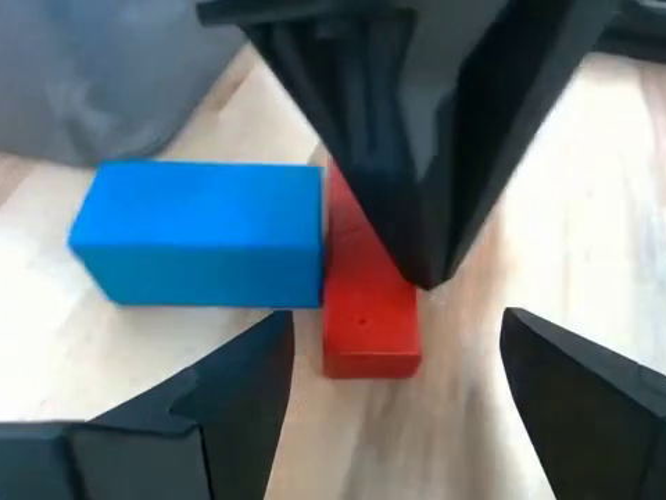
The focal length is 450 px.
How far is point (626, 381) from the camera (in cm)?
7.0
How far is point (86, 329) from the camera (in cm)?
12.4
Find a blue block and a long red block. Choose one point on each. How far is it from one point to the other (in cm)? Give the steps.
Blue block: pixel (194, 234), depth: about 10.9 cm
Long red block: pixel (371, 325), depth: about 11.3 cm
Offset in the image plane: about 4.8 cm
Depth offset = 11.3 - 10.9 = 0.4 cm
Distance = sqrt(offset in the image plane^2 + depth offset^2) = sqrt(4.8^2 + 0.4^2) = 4.8 cm
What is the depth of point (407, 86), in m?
0.078
